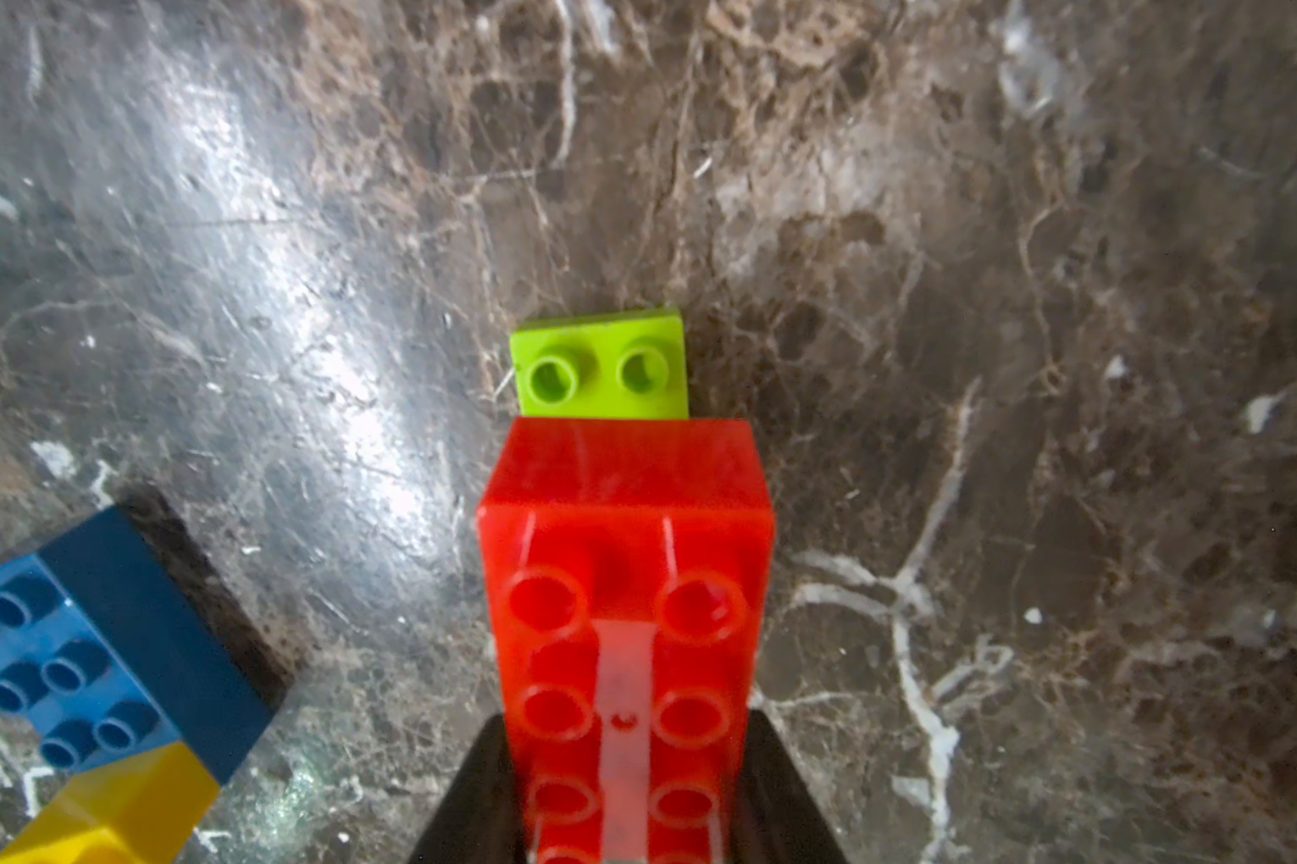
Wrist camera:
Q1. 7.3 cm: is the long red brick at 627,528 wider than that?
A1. No

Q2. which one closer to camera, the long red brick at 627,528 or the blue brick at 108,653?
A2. The long red brick

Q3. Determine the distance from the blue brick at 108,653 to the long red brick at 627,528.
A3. 13.0 cm

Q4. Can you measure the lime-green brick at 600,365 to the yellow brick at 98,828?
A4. 13.0 cm

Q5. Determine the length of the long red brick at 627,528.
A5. 6.4 cm

